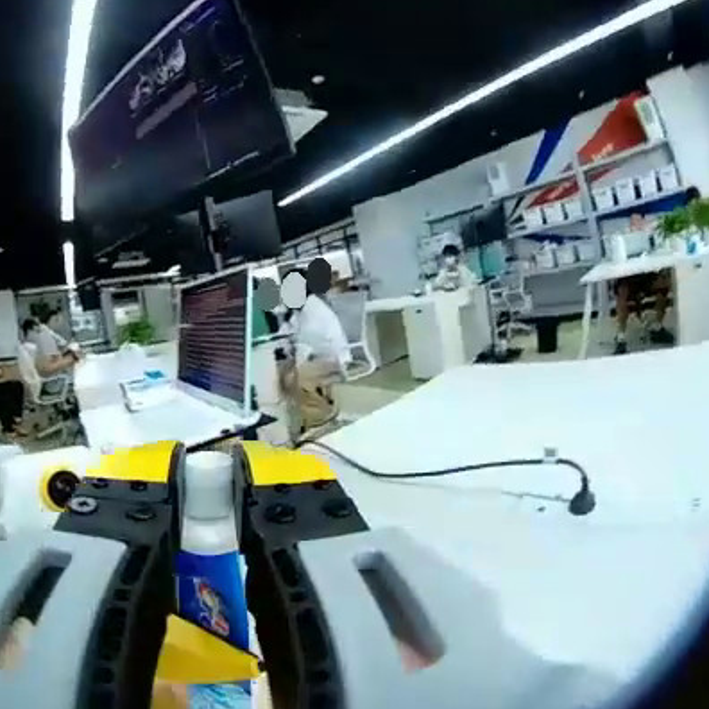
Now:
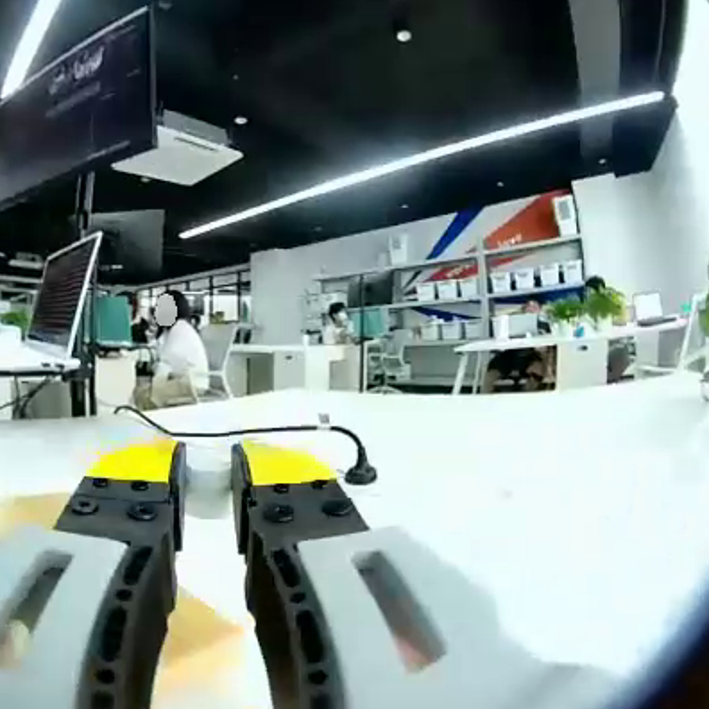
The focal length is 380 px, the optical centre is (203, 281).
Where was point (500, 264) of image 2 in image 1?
[598, 178]
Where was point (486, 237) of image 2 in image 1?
[578, 151]
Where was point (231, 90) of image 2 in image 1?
[298, 50]
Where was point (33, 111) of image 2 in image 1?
[117, 131]
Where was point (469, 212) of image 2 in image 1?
[557, 127]
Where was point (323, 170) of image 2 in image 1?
[407, 112]
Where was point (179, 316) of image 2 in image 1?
[308, 293]
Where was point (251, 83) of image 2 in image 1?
[317, 39]
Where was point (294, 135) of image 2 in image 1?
[371, 82]
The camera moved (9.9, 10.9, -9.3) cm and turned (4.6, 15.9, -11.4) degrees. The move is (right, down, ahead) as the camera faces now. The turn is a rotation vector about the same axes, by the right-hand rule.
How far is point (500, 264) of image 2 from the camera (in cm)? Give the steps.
In image 1: (598, 178)
Lens distortion: too large to triangulate
Estimated depth ≈ 373.4 cm
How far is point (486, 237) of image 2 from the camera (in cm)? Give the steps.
In image 1: (578, 151)
Lens distortion: too large to triangulate
Estimated depth ≈ 400.1 cm
